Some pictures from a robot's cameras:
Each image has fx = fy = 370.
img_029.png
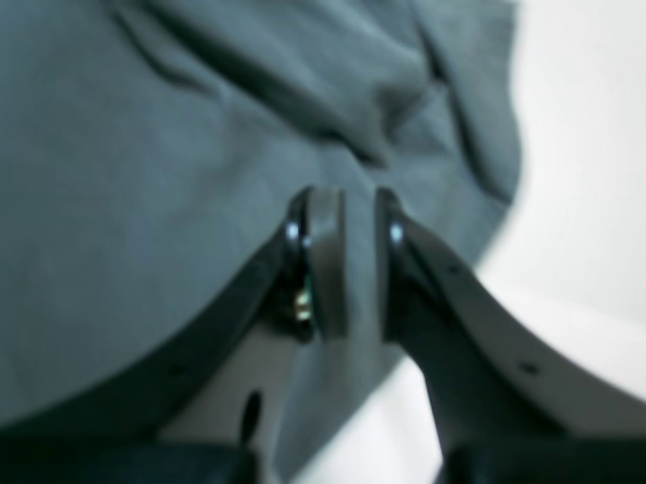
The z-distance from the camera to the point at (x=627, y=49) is 204 mm.
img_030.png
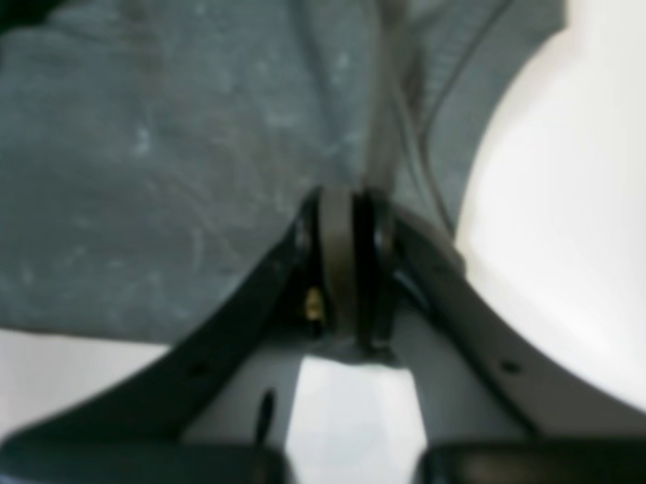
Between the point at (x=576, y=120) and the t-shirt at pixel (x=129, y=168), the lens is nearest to the point at (x=576, y=120).
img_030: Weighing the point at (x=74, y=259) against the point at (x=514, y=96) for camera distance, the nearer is the point at (x=514, y=96).
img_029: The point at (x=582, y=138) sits 202 mm from the camera.
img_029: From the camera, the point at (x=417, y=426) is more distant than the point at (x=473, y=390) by 135 mm.
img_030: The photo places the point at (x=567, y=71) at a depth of 110 mm.
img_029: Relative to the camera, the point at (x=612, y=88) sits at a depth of 203 mm.
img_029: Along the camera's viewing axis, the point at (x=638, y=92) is 207 mm out.
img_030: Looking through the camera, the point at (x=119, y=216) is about 133 mm away.
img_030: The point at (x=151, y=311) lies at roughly 132 mm from the camera.
